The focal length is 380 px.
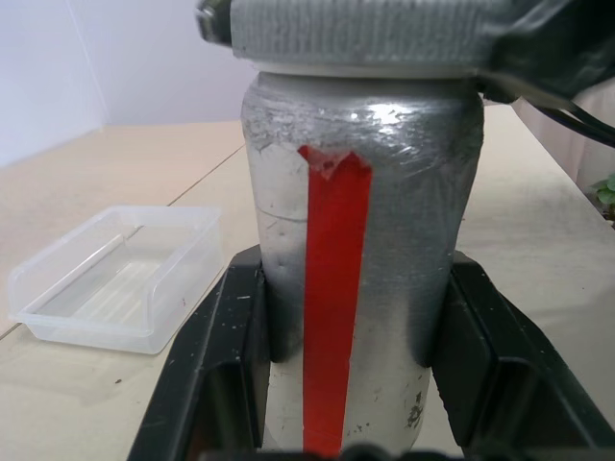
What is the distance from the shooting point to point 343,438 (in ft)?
0.289

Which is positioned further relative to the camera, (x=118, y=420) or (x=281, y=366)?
(x=118, y=420)

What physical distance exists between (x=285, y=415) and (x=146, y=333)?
14.1 centimetres

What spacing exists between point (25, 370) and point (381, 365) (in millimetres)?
230

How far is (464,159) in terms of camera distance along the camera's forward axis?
6.0 centimetres

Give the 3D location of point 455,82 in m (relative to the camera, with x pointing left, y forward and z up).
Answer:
(-0.022, 0.056, 0.022)

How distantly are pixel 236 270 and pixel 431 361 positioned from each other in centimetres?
4.8

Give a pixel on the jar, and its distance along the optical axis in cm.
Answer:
[356, 279], 6.4 cm

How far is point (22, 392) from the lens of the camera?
20.0 cm

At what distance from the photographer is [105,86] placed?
794 millimetres

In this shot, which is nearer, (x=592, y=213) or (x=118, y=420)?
(x=118, y=420)

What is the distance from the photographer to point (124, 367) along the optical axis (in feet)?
0.684

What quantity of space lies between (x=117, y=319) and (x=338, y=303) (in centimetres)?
21.9

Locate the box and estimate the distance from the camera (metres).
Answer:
(119, 277), 0.278 metres

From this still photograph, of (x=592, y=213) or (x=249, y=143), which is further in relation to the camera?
(x=592, y=213)

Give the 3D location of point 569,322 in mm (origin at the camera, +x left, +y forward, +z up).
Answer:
(-145, 208, -50)

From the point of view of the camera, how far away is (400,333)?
2.82 inches

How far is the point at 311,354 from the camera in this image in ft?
0.238

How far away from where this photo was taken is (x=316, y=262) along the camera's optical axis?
0.063 m
